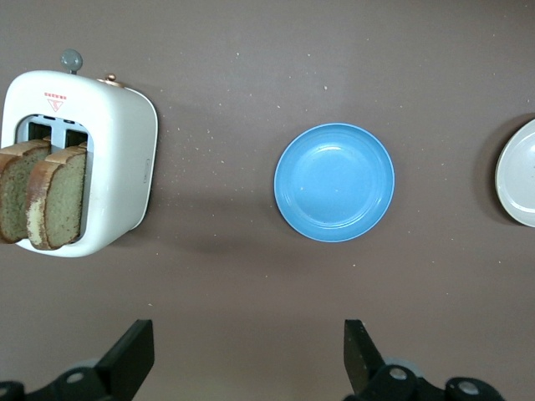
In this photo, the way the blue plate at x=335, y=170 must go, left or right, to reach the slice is left.
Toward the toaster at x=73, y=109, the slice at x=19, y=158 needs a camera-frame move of 3.6 centimeters right, 6.0 centimeters up and 3.1 centimeters forward.
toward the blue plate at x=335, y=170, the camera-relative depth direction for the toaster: farther
